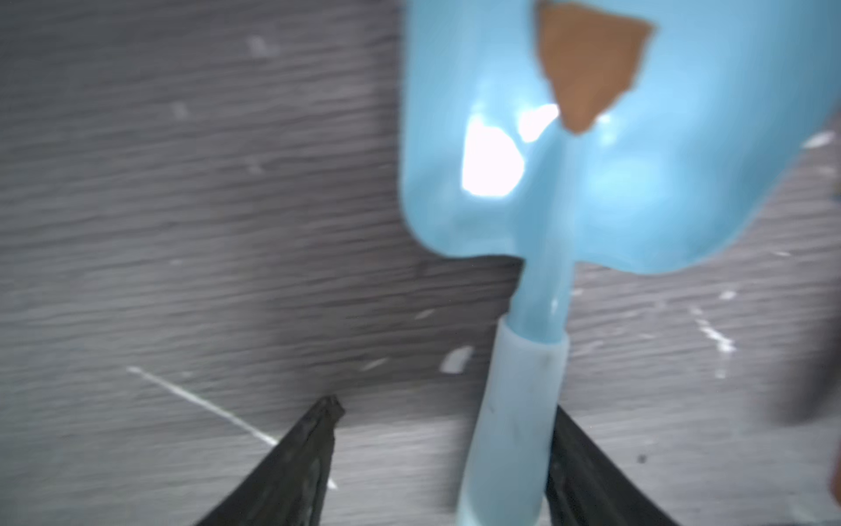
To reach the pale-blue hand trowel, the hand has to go right.
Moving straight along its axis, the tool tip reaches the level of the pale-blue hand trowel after 0.6 centimeters.
